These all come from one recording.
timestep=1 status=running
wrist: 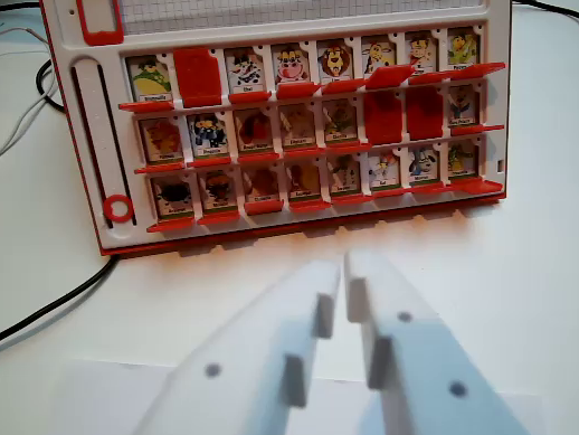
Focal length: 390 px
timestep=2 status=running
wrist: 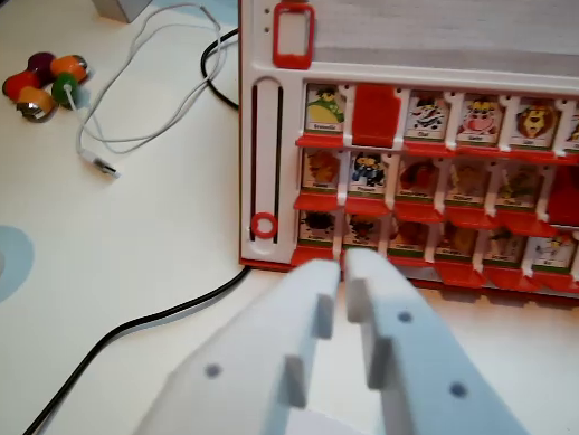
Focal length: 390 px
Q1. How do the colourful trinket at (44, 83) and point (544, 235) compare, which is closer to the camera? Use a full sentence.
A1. Comparing the colourful trinket at (44, 83) and point (544, 235), the smaller distance from the camera belongs to point (544, 235).

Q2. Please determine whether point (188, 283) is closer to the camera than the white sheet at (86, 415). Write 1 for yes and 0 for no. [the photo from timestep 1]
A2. 0

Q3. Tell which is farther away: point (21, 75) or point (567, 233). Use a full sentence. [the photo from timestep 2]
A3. Between point (21, 75) and point (567, 233), the greater distance from the camera belongs to point (21, 75).

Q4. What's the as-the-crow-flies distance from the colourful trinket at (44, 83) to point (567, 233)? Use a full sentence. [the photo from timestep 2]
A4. The actual distance between the colourful trinket at (44, 83) and point (567, 233) is close to 467 mm.

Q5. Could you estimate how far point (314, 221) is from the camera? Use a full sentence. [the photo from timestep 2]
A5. Looking through the camera, point (314, 221) is about 270 mm away.

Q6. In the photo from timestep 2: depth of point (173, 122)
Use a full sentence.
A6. The distance between the lens and point (173, 122) is 363 mm.

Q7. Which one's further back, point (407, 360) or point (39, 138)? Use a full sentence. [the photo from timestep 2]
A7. Between point (39, 138) and point (407, 360), the one that lies farther from the camera is point (39, 138).

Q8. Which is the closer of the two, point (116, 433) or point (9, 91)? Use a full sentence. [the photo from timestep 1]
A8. The nearer to the camera, of point (116, 433) and point (9, 91), is point (116, 433).

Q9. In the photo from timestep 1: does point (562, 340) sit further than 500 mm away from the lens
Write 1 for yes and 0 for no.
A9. 0

